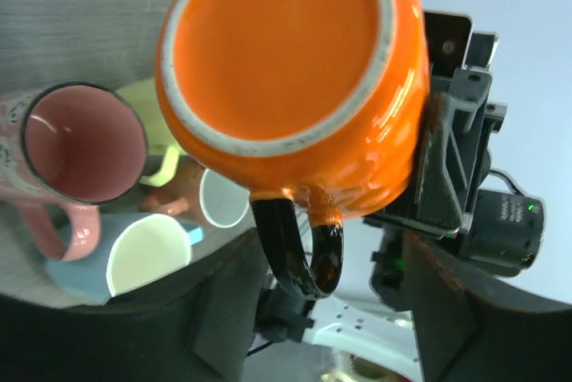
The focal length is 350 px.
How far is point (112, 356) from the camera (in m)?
0.06
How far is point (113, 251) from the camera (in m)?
0.27
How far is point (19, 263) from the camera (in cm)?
30.0
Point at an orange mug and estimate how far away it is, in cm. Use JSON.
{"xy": [294, 75], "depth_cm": 9.3}
